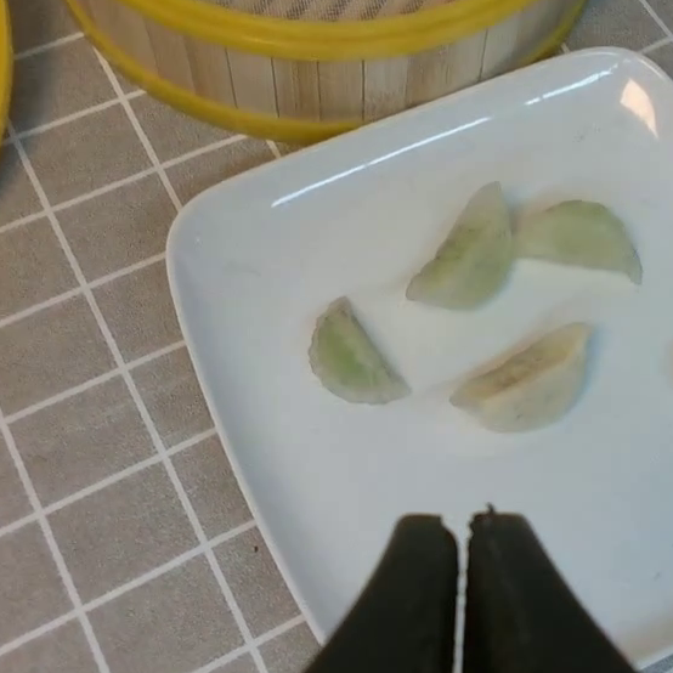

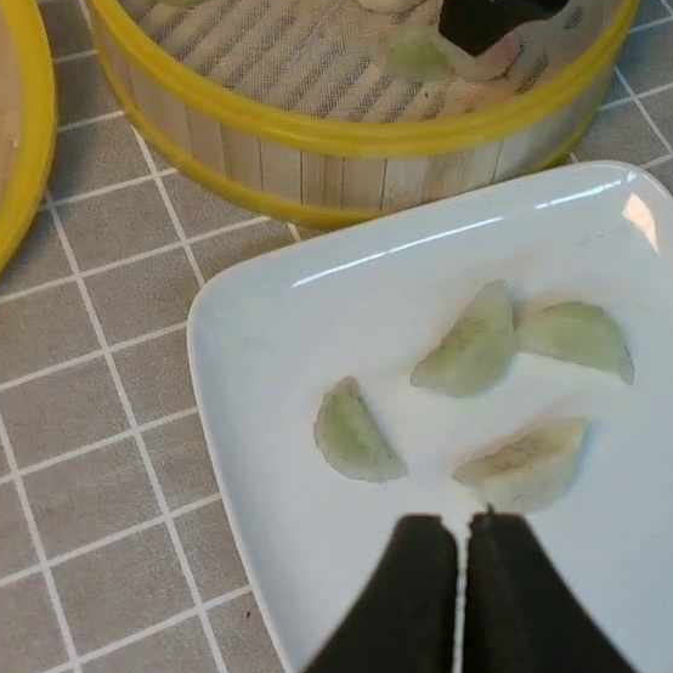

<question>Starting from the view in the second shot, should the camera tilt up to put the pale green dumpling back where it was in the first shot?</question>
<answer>No.</answer>
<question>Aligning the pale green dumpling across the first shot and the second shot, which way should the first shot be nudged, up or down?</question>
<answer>Down.</answer>
